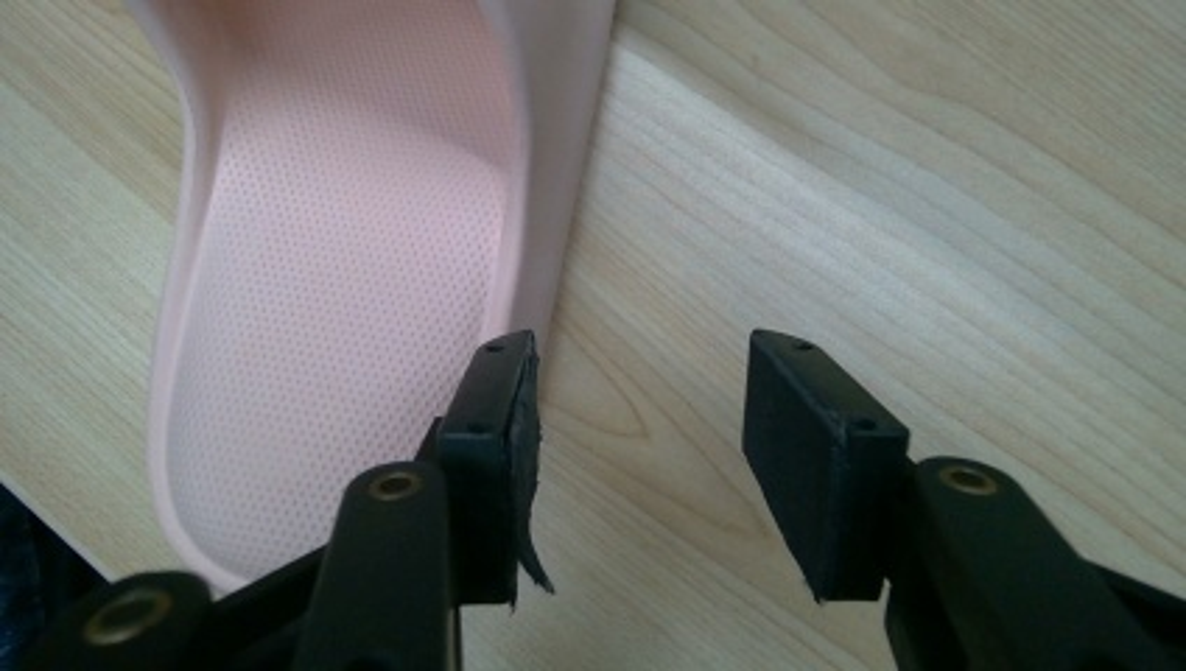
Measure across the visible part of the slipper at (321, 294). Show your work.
Real size ≈ 9.0 cm
Edge pixels: (166, 294), (552, 294)
Size in pixels = 552 - 166 = 386 px
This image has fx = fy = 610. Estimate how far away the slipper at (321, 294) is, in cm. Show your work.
Distance from the camera = focal length × real size / size in pixels = 610 × 9.0 / 386 = 14.2 cm
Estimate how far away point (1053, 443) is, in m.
0.156
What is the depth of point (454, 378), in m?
0.134
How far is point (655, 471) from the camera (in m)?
0.158
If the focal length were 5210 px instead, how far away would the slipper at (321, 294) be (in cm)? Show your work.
Distance from the camera = focal length × real size / size in pixels = 5210 × 9.0 / 386 = 121.5 cm
